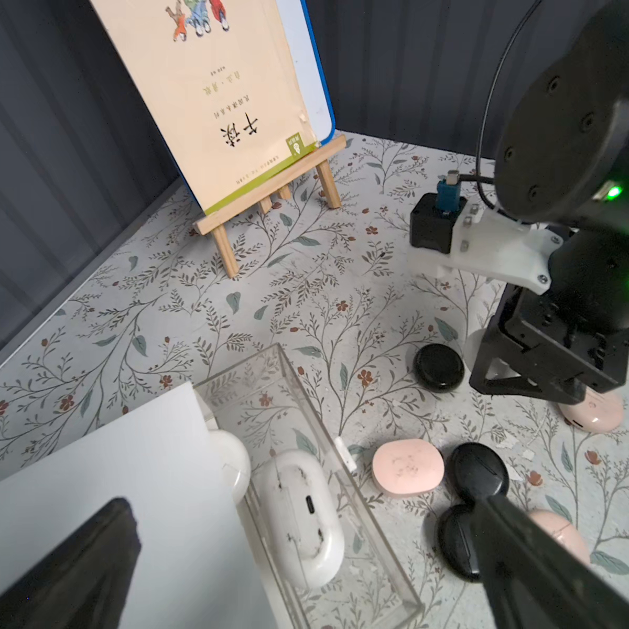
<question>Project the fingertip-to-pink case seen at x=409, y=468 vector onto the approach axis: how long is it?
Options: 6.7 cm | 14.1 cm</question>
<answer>14.1 cm</answer>
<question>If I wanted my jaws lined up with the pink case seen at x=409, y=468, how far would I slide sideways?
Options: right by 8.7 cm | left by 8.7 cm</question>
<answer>right by 8.7 cm</answer>
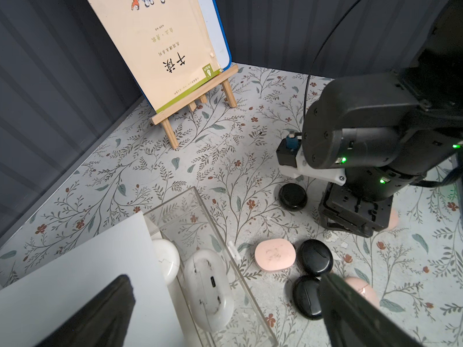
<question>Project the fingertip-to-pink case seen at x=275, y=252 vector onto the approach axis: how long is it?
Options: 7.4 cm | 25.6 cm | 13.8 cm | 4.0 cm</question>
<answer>13.8 cm</answer>
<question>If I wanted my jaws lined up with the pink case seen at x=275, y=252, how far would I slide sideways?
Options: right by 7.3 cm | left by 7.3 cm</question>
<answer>right by 7.3 cm</answer>
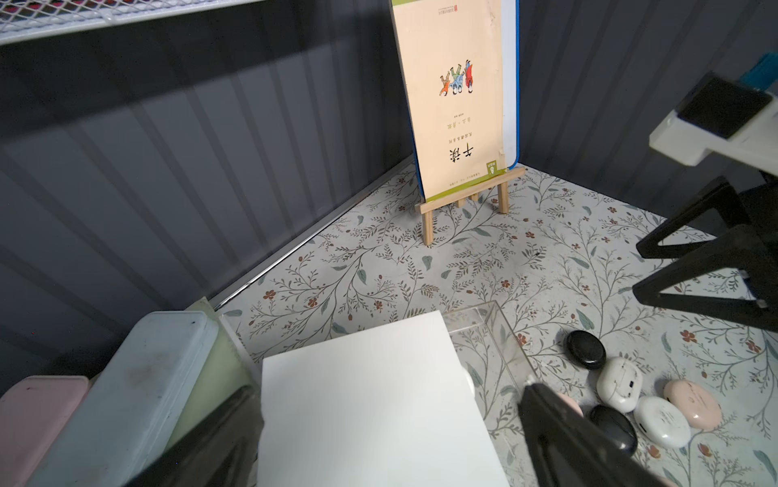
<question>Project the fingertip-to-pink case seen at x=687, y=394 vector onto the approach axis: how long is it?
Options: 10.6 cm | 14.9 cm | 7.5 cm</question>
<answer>14.9 cm</answer>
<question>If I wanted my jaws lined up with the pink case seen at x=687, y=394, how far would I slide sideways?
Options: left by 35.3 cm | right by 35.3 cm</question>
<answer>right by 35.3 cm</answer>
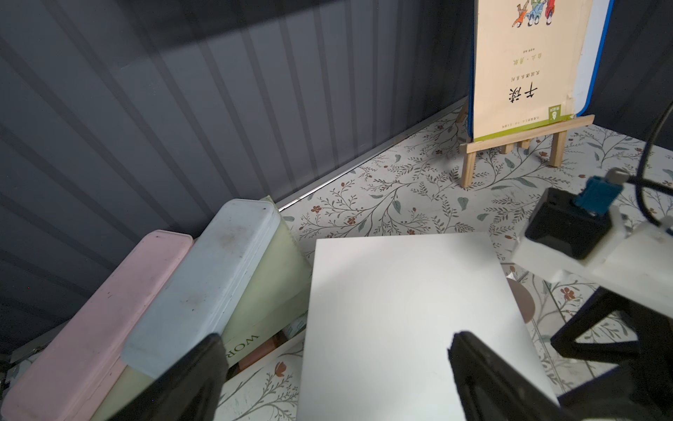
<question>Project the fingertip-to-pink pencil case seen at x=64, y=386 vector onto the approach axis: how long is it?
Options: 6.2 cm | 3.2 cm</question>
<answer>6.2 cm</answer>
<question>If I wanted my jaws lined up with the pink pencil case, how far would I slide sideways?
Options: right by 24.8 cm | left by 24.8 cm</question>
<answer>left by 24.8 cm</answer>
